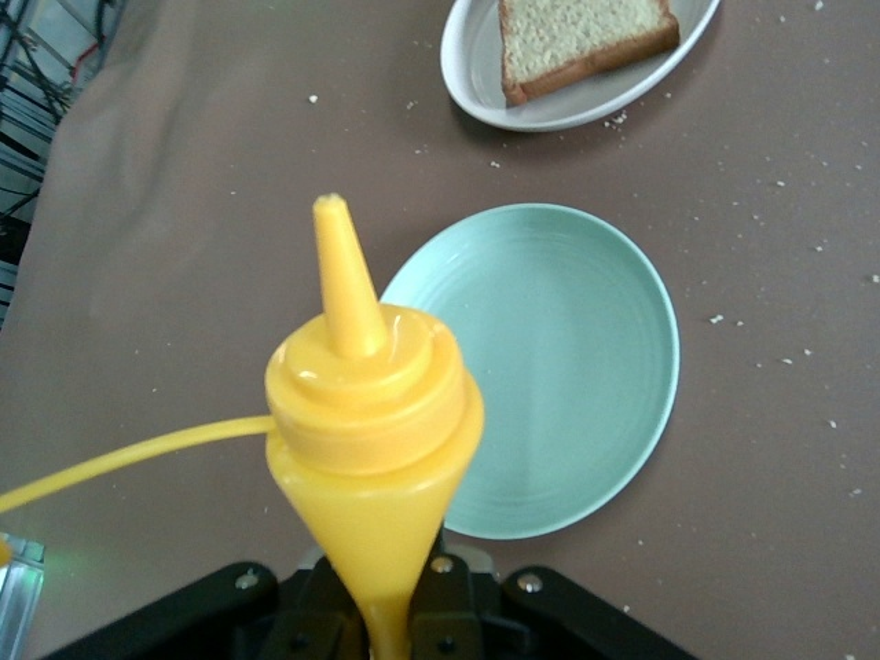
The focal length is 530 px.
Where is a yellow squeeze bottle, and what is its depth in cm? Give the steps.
Position in the image: (369, 440)
Edges: (268, 402), (469, 460)
Apparent span = √((469 − 268)² + (460 − 402)²) = 209 px
Real span ≈ 3.8 cm
Distance from the camera = focal length × real span / apparent span = 530 × 3.8 / 209 = 9.6 cm
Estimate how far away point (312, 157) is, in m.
0.493
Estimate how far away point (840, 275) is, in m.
0.261
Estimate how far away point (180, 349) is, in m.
0.502
